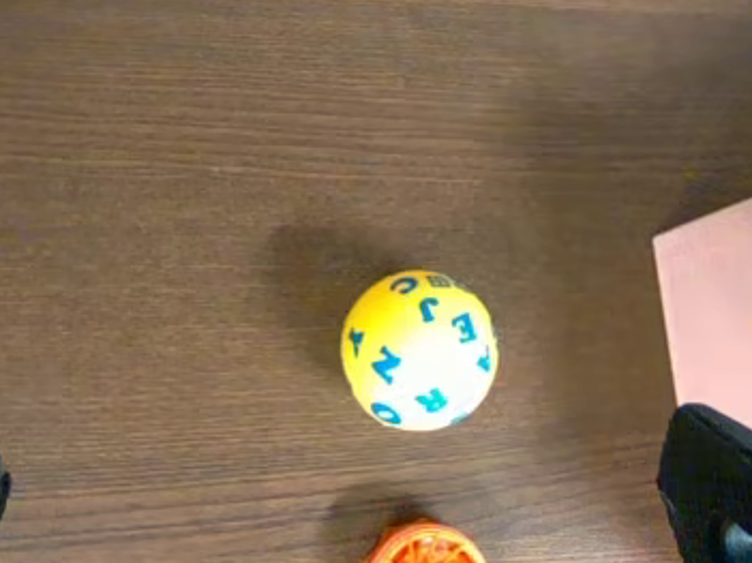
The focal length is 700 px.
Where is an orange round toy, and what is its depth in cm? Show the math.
Pixel: (425, 553)
Endpoints: (376, 552), (478, 552)
Apparent size = 478 - 376 = 102 px
True size ≈ 4.3 cm
Depth = focal length · true size / apparent size = 700 · 4.3 / 102 = 29.5 cm
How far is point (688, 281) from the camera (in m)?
0.345
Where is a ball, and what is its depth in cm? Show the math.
Pixel: (418, 345)
Endpoints: (399, 272), (438, 426)
Apparent size = √((438 - 399)² + (426 - 272)²) = 159 px
True size ≈ 6.3 cm
Depth = focal length · true size / apparent size = 700 · 6.3 / 159 = 27.7 cm
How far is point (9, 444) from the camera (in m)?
0.301
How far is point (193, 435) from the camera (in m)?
0.311
